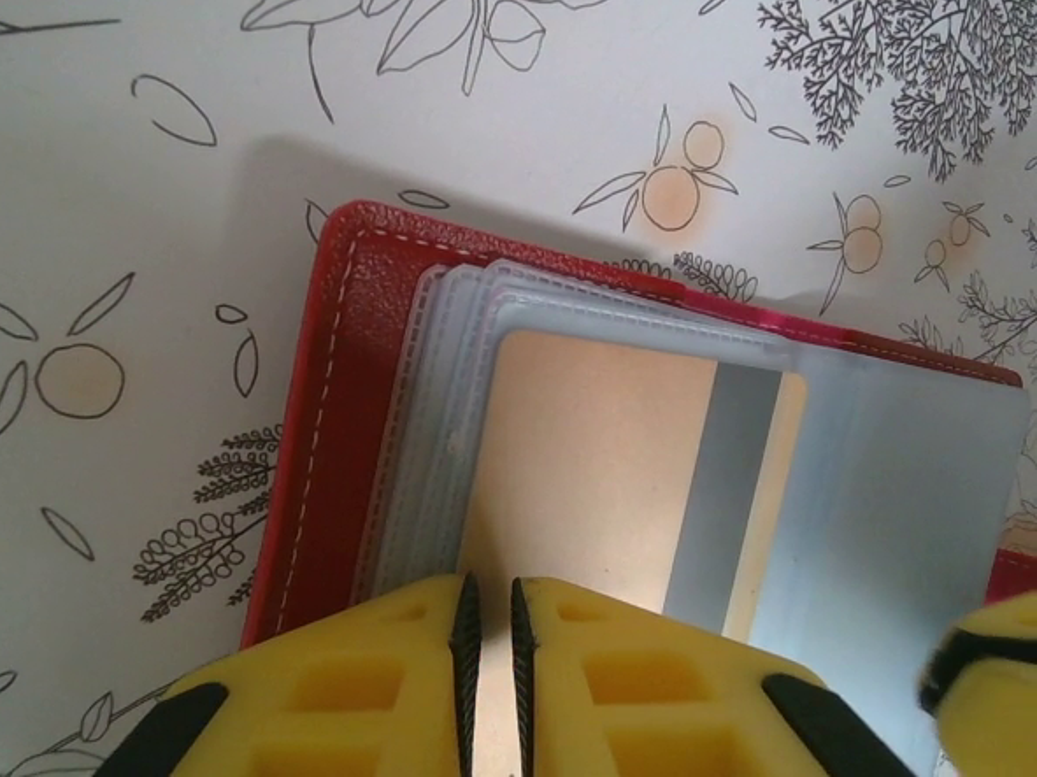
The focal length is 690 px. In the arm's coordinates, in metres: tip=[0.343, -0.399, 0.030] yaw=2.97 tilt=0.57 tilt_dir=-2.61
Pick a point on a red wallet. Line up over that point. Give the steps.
Red wallet: at (344, 376)
Going straight down, the gripper lands at: (491, 604)
Offset right in the picture ≈ -0.019 m
Offset up in the picture ≈ 0.033 m
Picture right, in the arm's axes = (cos(yaw), sin(yaw)) = (cos(2.97), sin(2.97)) = (-0.985, 0.171)
Picture up, in the arm's axes = (-sin(yaw), cos(yaw)) = (-0.171, -0.985)
Move = offset right × picture right + offset up × picture up = -0.019 × (-0.985, 0.171) + 0.033 × (-0.171, -0.985) = (0.013, -0.036) m
New position = tip + move = (0.343, -0.399) + (0.013, -0.036) = (0.356, -0.435) m
Length of the move = √(0.013² + (-0.036)²) = 0.038 m
Lined up before the move (within 0.02 m)? 0.038 ≥ 0.02, so no
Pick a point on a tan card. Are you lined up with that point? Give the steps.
Tan card: at (599, 463)
Going straight down, the gripper lands at: (491, 604)
Offset right in the picture ≈ 0.016 m
Offset up in the picture ≈ 0.018 m
Picture right, in the arm's axes = (cos(yaw), sin(yaw)) = (cos(2.97), sin(2.97)) = (-0.985, 0.171)
Picture up, in the arm's axes = (-sin(yaw), cos(yaw)) = (-0.171, -0.985)
Move = offset right × picture right + offset up × picture up = 0.016 × (-0.985, 0.171) + 0.018 × (-0.171, -0.985) = (-0.019, -0.015) m
New position = tip + move = (0.343, -0.399) + (-0.019, -0.015) = (0.324, -0.414) m
Length of the move = √((-0.019)² + (-0.015)²) = 0.024 m
Lined up (within 0.02 m)? 0.024 ≥ 0.02, so no
